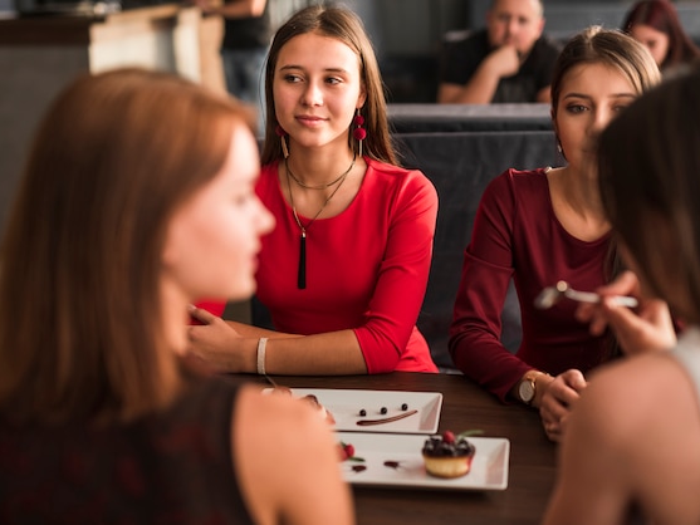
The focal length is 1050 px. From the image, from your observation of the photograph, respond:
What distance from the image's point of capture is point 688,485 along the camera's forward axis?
3.27 ft

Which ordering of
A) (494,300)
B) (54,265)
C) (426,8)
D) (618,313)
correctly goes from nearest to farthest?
(54,265) → (618,313) → (494,300) → (426,8)

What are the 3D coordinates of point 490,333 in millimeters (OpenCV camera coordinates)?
(268, 135, 2005)

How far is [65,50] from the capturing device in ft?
17.2

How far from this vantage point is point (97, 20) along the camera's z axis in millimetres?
5184

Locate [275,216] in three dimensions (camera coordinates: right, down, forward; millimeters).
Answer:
(-158, -98, 2244)

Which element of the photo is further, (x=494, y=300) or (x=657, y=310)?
(x=494, y=300)

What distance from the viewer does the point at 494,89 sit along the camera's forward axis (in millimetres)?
4478

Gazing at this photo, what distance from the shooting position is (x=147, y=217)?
36.1 inches

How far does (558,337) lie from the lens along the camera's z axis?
6.82ft

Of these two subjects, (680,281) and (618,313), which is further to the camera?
(618,313)

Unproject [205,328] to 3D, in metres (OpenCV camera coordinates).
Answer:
(-0.27, 0.12, 1.93)

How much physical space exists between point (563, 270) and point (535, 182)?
7.4 inches

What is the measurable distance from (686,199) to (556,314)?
3.56ft

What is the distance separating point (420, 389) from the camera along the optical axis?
1.77 m

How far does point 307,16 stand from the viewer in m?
2.24

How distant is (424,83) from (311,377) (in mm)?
4909

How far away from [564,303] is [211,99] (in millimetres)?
1233

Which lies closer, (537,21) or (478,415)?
(478,415)

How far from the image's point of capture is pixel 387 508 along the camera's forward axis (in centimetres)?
135

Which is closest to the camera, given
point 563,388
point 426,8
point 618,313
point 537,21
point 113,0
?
point 618,313

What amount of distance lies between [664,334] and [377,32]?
7696 millimetres

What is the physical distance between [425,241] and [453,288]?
0.79 m
